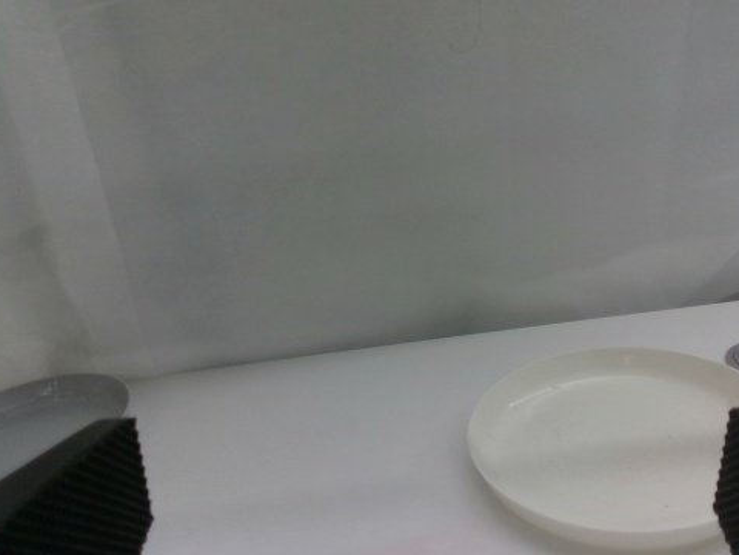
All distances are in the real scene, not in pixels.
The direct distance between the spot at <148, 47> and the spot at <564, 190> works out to 34.9 cm.
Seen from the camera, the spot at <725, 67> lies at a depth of 54.3 cm.
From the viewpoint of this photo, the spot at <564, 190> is 58.0 cm away.
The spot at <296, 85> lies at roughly 55.1 cm from the camera.
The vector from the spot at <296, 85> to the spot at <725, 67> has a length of 34.2 cm.
